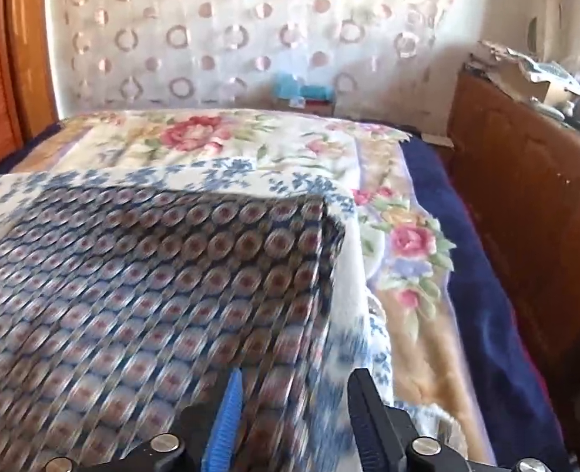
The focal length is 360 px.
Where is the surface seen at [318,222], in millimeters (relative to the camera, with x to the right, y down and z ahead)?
(18, -8, 227)

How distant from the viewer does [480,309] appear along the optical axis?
1.929 ft

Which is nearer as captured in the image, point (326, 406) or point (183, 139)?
point (326, 406)

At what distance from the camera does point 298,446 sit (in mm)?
121

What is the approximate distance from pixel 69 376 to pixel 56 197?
0.204 metres

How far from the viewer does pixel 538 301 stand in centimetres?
105.1

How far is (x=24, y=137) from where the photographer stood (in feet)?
3.705

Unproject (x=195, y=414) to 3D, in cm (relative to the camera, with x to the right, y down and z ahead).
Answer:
(-2.6, 4.7, 8.7)

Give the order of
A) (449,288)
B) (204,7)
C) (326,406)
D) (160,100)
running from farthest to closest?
(160,100)
(204,7)
(449,288)
(326,406)

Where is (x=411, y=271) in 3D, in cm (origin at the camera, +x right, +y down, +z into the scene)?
(23.6, 6.6, 67.6)

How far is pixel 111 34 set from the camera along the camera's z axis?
5.559 ft

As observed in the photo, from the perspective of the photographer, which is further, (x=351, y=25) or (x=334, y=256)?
(x=351, y=25)

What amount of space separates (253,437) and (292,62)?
6.571 ft

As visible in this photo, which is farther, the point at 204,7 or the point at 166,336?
the point at 204,7

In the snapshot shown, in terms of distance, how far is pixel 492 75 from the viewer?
4.762 feet

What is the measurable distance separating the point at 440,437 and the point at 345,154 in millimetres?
884

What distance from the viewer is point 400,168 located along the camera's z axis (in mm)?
1060

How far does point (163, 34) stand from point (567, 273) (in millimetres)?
2181

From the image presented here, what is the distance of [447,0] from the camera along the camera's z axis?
4.995 ft

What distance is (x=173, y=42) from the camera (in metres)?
1.756

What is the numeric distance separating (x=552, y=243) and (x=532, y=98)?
612 millimetres

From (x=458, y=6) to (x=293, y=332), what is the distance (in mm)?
2118

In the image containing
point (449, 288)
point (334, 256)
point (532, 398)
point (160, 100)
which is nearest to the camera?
point (334, 256)
